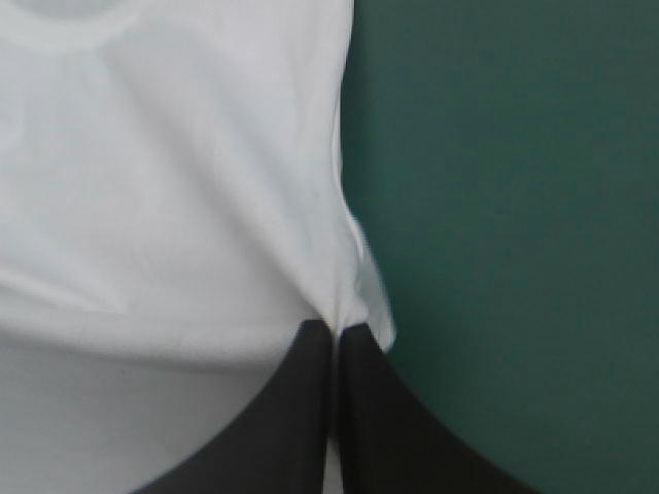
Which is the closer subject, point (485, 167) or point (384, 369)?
point (384, 369)

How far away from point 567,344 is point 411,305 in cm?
9.0

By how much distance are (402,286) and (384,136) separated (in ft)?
0.31

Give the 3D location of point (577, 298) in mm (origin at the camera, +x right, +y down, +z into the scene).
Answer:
(144, 44, 296)

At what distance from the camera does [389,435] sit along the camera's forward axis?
73mm

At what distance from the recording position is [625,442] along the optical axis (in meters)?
0.29

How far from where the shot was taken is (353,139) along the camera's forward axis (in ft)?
1.05

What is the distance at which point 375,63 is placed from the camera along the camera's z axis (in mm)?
323

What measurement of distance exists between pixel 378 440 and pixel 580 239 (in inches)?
10.51

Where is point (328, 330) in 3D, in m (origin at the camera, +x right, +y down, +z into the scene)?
(0.000, 0.023, 0.110)

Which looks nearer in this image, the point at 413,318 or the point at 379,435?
the point at 379,435

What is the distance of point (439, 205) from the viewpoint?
31.1 cm

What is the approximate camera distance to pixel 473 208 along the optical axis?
30.8 centimetres

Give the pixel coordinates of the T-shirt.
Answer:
[175,207]

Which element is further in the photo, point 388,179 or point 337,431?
point 388,179

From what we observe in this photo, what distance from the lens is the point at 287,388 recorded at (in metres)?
0.09

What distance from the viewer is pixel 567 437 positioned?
0.29 meters
